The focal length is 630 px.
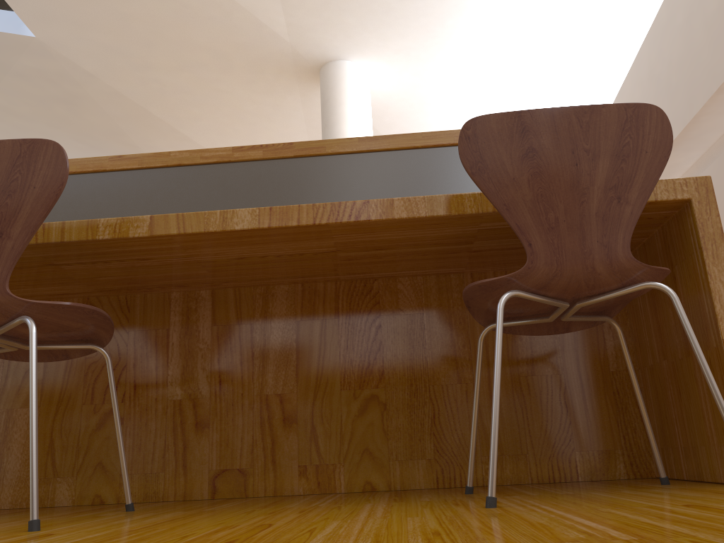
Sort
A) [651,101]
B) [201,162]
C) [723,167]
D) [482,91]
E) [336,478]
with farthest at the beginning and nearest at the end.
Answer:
1. [482,91]
2. [651,101]
3. [723,167]
4. [201,162]
5. [336,478]

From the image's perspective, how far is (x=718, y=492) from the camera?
105 cm

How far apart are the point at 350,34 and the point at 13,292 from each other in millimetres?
3825

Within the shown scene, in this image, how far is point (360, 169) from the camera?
1.89 meters

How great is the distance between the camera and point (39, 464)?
1661 millimetres

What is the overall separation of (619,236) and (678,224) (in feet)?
1.05

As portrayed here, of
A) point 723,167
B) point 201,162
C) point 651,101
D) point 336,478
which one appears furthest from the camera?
point 651,101

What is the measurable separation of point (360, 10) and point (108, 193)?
326cm

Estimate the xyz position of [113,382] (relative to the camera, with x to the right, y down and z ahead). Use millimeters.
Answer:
(-542, 243, 1367)

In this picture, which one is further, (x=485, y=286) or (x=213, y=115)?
(x=213, y=115)

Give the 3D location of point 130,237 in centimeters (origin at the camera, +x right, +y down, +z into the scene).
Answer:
(-49, -7, 134)

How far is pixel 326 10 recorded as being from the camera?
4.64 meters

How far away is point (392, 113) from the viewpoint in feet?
19.7

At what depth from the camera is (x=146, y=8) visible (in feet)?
15.5

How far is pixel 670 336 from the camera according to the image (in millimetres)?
1420

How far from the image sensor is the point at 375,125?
623 centimetres

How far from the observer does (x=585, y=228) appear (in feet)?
3.67

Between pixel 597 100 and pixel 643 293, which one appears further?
pixel 597 100

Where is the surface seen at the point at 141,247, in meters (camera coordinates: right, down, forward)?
(-0.49, -0.05, 1.40)

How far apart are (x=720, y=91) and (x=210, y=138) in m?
5.31

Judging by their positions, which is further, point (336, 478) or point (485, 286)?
point (336, 478)

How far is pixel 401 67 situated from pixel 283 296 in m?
3.99

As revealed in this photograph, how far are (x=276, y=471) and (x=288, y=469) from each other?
3 centimetres
